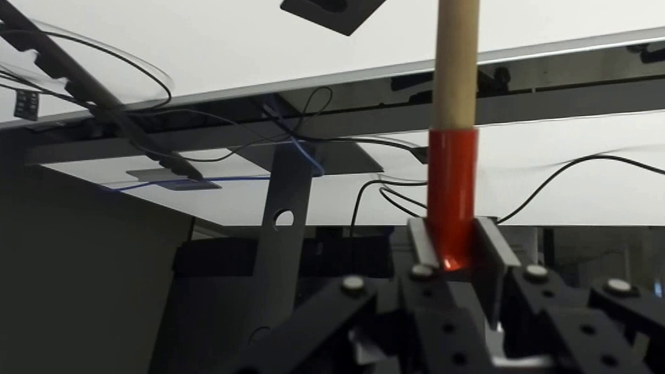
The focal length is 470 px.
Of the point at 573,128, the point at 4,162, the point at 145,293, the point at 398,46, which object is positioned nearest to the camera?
the point at 398,46

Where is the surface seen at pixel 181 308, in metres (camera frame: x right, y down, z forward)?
(-0.288, 0.233, 0.923)

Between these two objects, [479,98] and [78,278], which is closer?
[479,98]

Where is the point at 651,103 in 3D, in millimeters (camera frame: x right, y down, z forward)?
(389, -102, 555)

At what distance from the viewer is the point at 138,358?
1.463 metres

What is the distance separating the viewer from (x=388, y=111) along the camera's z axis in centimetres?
70.8

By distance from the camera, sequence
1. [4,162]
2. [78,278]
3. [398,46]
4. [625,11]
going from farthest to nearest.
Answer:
[78,278], [4,162], [398,46], [625,11]

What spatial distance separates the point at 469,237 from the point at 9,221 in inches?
49.67

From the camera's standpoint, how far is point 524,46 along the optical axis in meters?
0.481

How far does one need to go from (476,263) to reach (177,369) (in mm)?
842

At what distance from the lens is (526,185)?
0.869 meters

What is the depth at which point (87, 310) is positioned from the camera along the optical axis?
1.320 meters

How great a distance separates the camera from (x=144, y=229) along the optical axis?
4.941ft

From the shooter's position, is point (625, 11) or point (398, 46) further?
point (398, 46)

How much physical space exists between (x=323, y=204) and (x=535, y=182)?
0.521m

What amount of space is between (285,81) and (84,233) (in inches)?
38.05

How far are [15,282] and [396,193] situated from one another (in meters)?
0.912

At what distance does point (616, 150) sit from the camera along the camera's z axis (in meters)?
0.682

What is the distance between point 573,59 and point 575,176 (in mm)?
335

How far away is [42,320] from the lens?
1210 millimetres

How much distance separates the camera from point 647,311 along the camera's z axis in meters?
0.106

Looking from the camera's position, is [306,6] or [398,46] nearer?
[306,6]

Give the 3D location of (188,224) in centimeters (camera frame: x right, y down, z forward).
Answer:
(-50.3, 13.0, 169.0)
